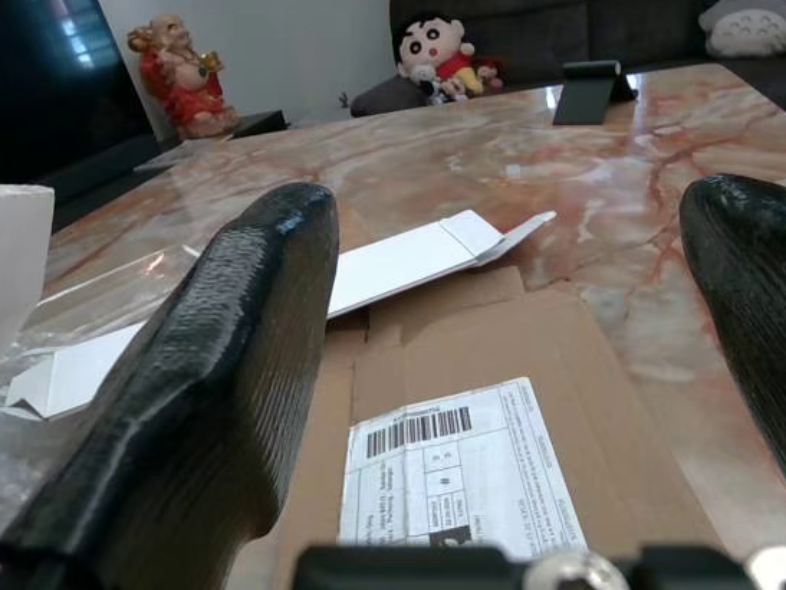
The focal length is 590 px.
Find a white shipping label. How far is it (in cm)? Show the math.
Location: (460, 468)
Endpoints: (341, 515), (557, 461)
Span in the image = √((557 − 341)² + (515 − 461)²) = 223 px
Physical span ≈ 9.0 cm
Depth = focal length × physical span ÷ span in the image = 590 × 9.0 ÷ 223 = 23.8 cm
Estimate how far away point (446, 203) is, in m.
0.545
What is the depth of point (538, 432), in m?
0.250
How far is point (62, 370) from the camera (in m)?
0.322
